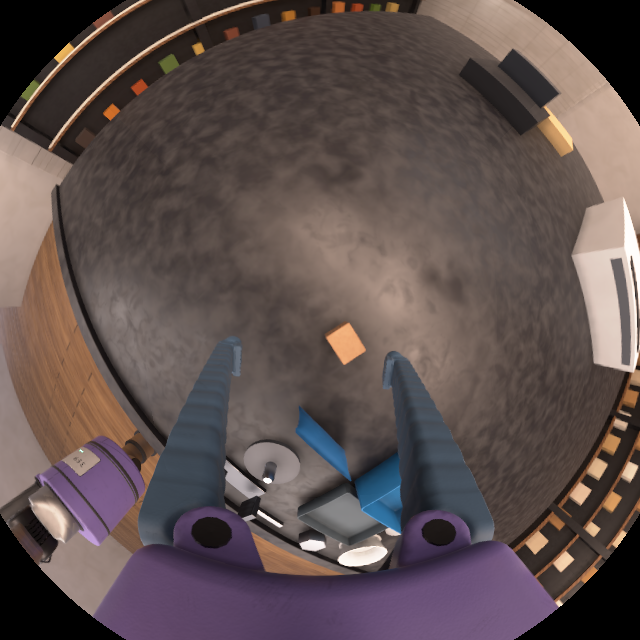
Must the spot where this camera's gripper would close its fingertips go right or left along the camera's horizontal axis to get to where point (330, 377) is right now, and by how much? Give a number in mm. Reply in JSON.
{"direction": "right", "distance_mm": 27}

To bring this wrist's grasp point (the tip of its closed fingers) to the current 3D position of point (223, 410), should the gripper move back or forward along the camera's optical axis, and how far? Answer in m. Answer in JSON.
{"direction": "back", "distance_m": 0.189}

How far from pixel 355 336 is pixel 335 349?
3.5cm

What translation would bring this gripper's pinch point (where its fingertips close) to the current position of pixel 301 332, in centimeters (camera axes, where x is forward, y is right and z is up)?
(6.3, -2.0, 3.6)

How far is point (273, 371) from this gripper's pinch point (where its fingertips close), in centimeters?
9.9

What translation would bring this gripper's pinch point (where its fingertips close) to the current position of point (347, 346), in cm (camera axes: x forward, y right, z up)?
(2.8, 4.9, 1.7)

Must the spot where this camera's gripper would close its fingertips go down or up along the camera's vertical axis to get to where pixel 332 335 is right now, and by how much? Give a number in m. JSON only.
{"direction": "up", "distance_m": 0.034}

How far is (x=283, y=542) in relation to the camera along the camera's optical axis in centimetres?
37.1

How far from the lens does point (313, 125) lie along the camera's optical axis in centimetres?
33.6

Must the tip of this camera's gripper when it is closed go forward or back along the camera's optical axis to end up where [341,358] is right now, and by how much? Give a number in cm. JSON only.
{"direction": "forward", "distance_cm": 2.8}

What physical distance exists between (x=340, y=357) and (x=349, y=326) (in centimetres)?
4.7

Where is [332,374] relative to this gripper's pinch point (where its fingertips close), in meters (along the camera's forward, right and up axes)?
(0.068, 0.030, -0.034)

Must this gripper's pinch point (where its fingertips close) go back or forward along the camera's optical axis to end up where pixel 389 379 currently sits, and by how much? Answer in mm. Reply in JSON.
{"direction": "back", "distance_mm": 39}

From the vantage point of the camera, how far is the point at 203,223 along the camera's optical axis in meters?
0.343

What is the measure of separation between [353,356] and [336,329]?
0.155 feet

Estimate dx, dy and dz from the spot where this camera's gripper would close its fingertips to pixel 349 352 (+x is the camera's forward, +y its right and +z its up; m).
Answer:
(0.028, 0.052, 0.008)

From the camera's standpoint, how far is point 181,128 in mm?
323

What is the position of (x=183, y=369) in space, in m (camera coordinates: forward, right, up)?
(0.358, -0.252, -0.092)

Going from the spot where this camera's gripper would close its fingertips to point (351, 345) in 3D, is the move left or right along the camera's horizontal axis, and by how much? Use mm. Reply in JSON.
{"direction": "right", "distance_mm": 55}

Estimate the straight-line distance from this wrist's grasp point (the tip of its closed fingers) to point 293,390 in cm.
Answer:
9.9
